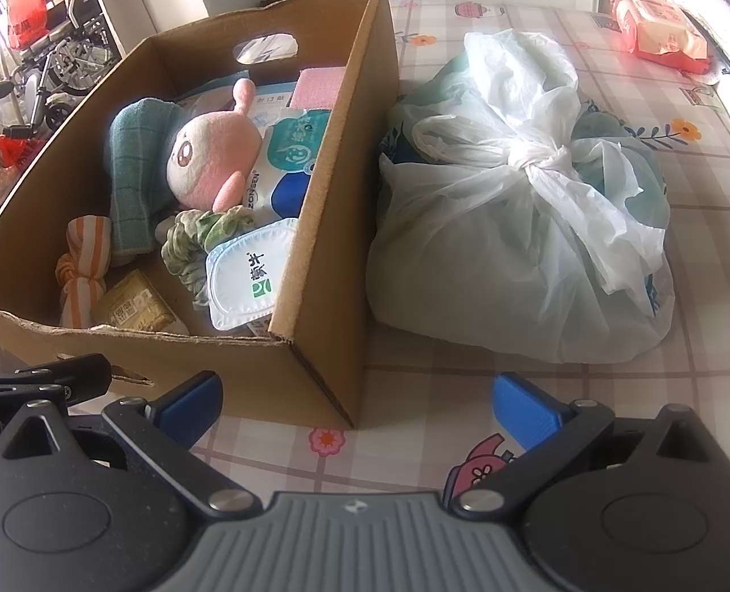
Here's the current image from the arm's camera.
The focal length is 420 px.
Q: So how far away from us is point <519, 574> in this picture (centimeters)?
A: 4.4 cm.
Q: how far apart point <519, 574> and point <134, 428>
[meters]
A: 0.073 m.
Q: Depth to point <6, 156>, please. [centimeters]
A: 165.1 cm.
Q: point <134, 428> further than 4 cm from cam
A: Yes.
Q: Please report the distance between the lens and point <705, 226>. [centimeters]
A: 28.7 cm.
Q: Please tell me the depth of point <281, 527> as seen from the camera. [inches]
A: 2.1 in.
